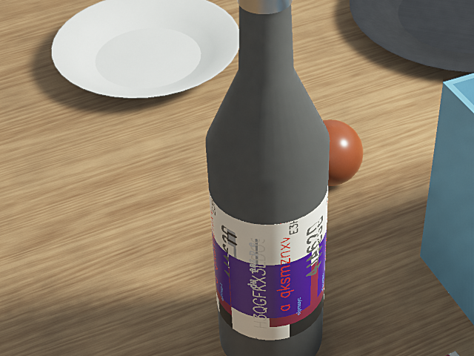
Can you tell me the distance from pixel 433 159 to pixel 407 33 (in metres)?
0.330

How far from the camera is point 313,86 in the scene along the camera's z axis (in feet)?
3.071

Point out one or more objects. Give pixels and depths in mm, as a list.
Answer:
- plate (145,46): 991 mm

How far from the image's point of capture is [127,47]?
99.1cm

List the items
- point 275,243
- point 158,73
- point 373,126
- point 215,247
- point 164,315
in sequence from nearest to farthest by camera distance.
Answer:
point 275,243 → point 215,247 → point 164,315 → point 373,126 → point 158,73

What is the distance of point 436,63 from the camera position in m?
0.929

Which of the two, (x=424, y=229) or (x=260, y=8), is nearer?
(x=260, y=8)

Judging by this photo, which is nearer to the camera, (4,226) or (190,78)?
(4,226)

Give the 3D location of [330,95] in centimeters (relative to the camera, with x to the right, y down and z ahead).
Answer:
(9.1, -8.0, 92.4)

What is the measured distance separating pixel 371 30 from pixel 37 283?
17.26 inches

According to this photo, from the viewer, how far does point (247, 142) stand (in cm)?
55.2

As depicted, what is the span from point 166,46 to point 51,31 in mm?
133

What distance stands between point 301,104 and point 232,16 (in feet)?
1.649

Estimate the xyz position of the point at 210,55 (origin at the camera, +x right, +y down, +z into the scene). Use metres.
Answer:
(-0.027, -0.123, 0.966)

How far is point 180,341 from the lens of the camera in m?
0.706

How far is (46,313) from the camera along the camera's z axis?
0.731 metres

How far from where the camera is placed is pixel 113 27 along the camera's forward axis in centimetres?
101.2

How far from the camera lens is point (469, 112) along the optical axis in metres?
0.628
